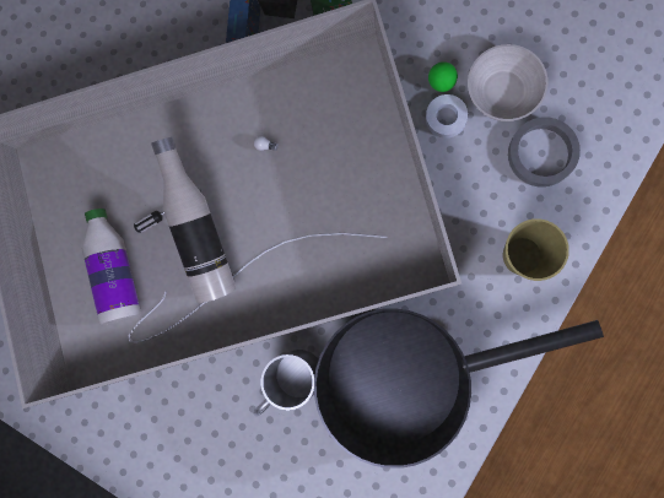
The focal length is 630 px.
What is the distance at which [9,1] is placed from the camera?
40.68 inches

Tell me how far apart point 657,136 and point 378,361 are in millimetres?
519

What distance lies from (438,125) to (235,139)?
309 millimetres

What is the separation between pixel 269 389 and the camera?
86.4 cm

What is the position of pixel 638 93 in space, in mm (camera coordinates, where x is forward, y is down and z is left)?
(905, -227, -449)

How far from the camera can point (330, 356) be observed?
901 mm

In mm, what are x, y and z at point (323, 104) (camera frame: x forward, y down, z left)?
(955, -219, 13)

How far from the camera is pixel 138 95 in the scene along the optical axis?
3.054ft

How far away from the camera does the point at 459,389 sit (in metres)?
0.880

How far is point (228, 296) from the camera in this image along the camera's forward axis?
94.6 centimetres

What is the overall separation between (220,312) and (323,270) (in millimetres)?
167

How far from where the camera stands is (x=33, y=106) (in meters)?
0.881

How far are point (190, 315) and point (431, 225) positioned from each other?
38.4cm

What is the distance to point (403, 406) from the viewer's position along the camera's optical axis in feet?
2.958

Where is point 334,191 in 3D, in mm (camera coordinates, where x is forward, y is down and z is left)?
(941, -86, -4)

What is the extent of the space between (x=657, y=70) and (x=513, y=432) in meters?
1.023

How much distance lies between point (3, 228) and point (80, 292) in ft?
0.466

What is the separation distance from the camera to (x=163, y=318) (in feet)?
3.132
